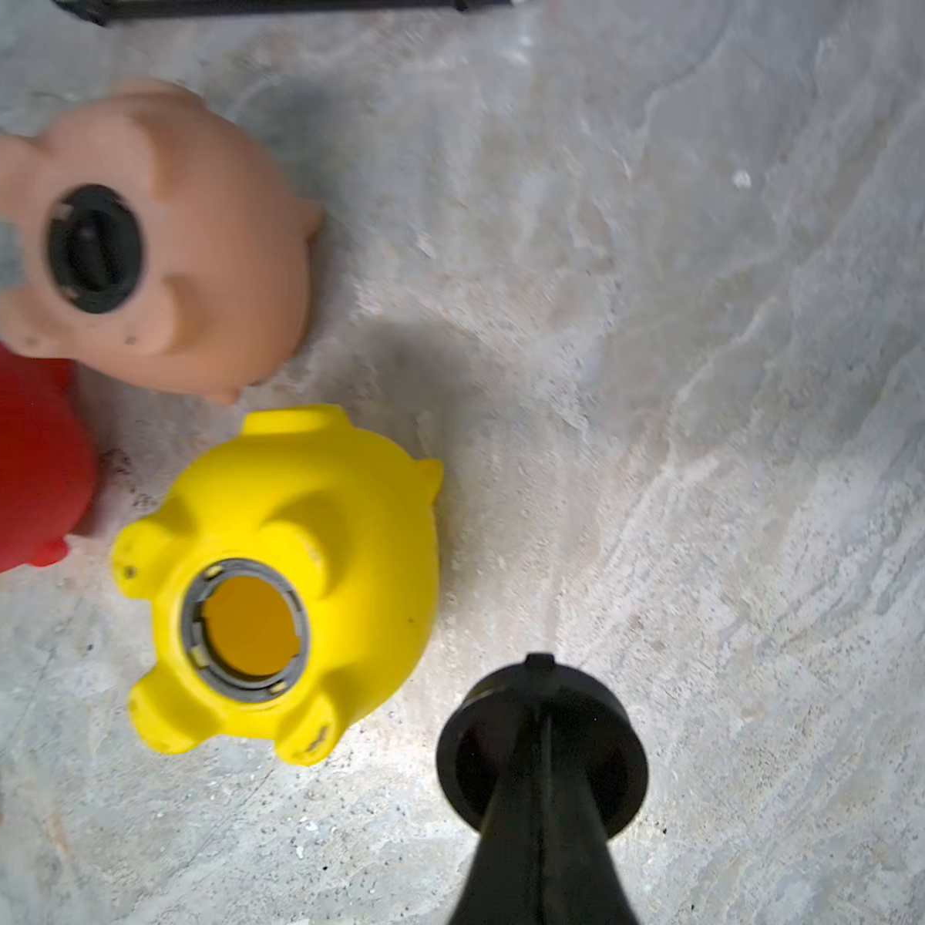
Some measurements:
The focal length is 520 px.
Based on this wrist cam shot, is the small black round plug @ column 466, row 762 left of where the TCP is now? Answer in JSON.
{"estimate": true}
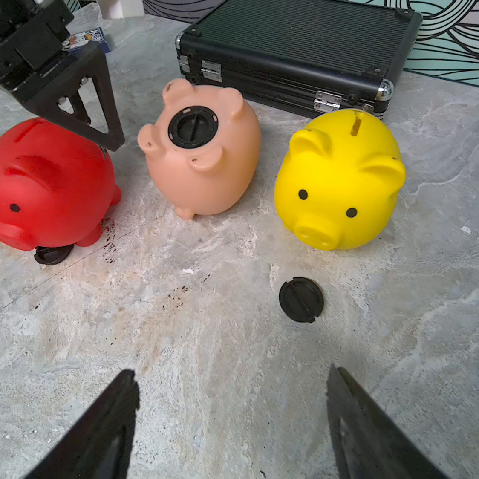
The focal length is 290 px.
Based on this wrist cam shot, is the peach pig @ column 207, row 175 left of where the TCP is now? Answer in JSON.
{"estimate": true}
